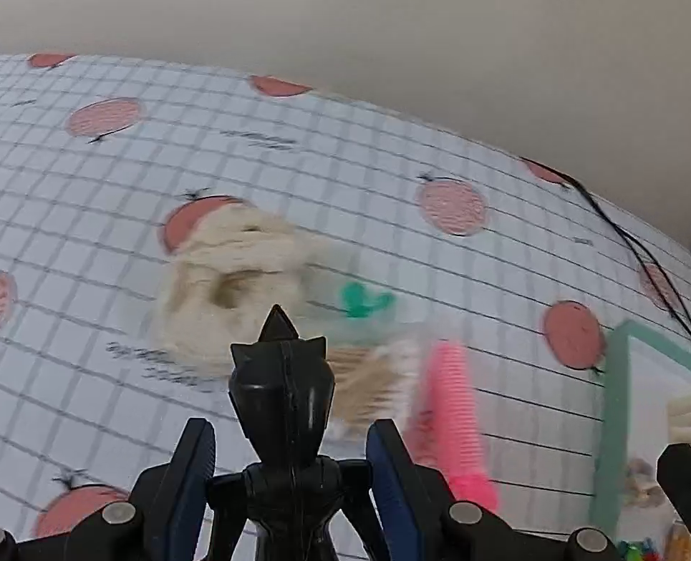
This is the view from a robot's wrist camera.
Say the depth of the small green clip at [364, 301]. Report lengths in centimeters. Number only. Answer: 26.1
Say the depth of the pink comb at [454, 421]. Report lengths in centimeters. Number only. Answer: 23.0
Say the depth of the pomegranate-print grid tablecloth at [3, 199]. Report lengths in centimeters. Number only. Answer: 27.1
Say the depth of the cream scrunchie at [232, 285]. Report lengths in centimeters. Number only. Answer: 25.0
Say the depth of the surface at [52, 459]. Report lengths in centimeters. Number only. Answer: 18.6
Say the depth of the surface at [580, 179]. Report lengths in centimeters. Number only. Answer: 51.9
